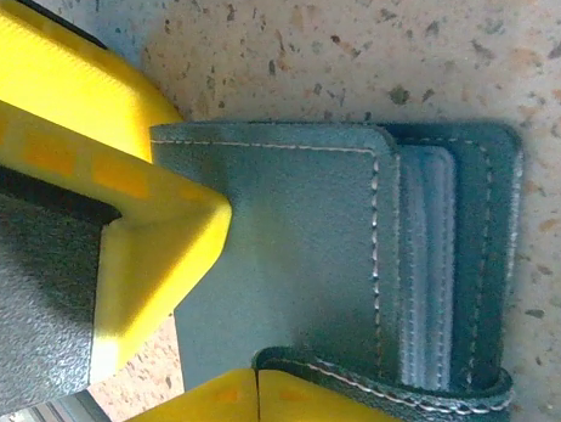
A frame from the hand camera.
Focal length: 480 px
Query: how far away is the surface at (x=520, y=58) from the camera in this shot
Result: 7.3 cm
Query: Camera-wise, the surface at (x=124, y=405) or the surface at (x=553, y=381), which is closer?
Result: the surface at (x=553, y=381)
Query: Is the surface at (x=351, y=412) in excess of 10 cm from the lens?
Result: nope
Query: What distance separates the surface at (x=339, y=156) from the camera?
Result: 8.1 cm
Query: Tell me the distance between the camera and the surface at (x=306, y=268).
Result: 9.2 cm
